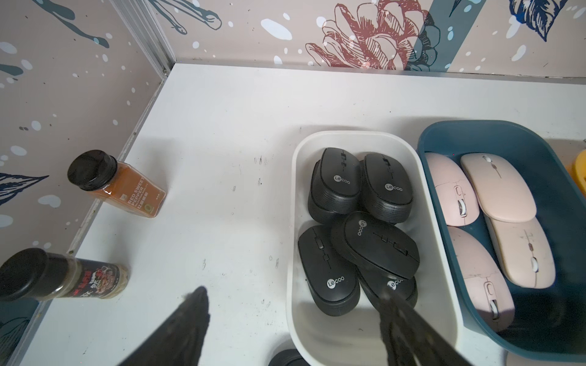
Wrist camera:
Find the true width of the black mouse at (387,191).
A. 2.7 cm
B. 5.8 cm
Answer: B
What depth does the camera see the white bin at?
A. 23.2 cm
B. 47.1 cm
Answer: A
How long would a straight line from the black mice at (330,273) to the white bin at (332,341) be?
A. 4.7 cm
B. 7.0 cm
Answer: B
